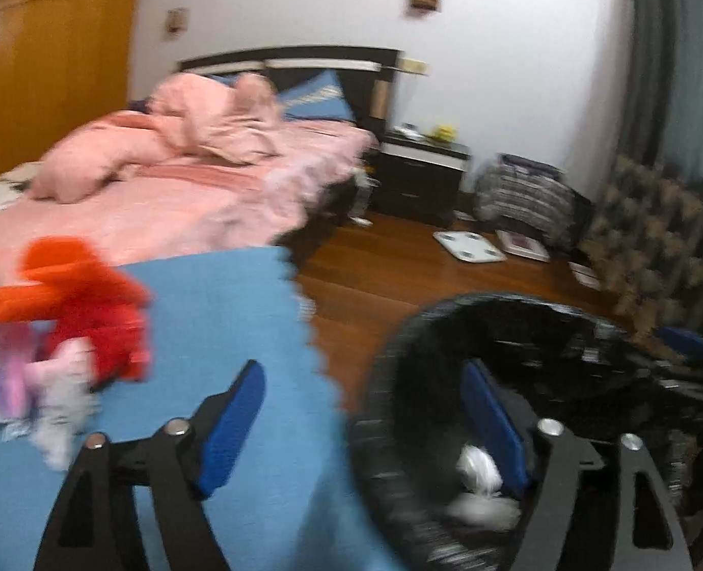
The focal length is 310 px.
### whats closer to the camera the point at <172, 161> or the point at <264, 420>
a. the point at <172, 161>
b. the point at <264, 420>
b

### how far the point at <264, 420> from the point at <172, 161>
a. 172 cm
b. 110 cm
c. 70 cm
b

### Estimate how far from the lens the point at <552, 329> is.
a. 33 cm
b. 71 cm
a

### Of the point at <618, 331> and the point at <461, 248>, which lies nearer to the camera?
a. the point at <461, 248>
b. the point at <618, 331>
b

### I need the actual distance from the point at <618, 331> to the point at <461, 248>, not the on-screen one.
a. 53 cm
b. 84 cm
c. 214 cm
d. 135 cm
d

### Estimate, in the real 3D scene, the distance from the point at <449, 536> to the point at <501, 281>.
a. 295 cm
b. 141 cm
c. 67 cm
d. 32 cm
b

